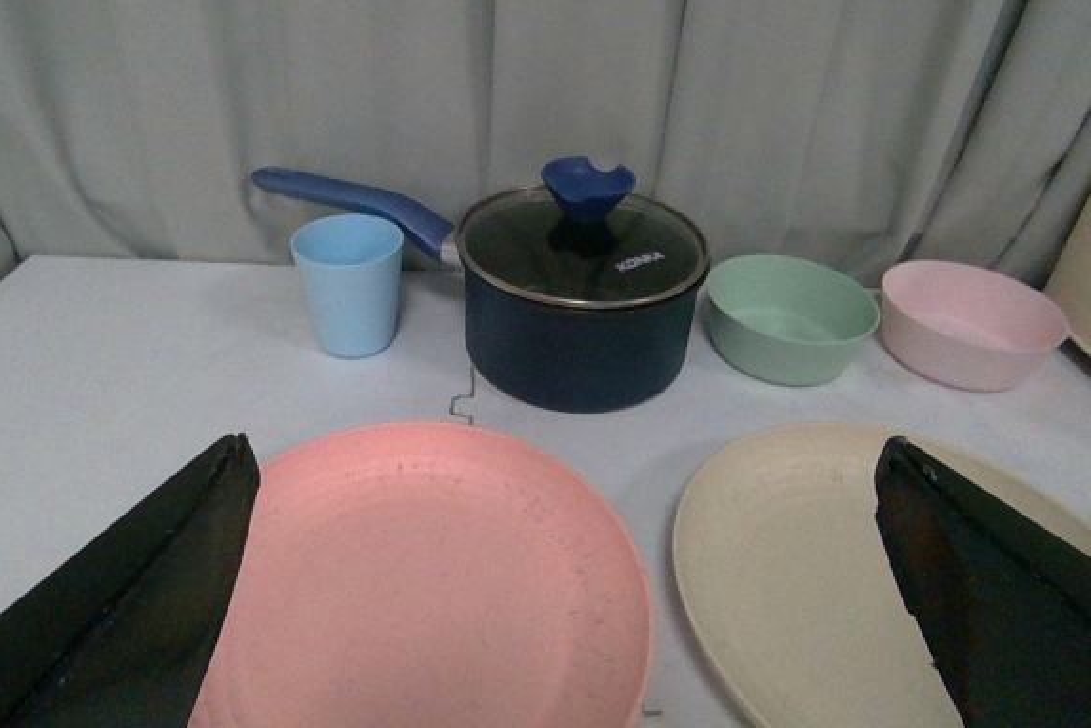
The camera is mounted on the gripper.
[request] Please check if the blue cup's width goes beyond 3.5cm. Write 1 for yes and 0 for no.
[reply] 1
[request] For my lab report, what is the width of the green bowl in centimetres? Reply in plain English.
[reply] The span of the green bowl from edge to edge is 11.6cm.
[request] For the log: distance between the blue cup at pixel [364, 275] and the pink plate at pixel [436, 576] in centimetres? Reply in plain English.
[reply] The pink plate at pixel [436, 576] lies at a distance from the blue cup at pixel [364, 275] of about 20.1cm.
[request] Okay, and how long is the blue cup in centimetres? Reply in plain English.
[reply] End to end, the blue cup spans about 10.4cm.
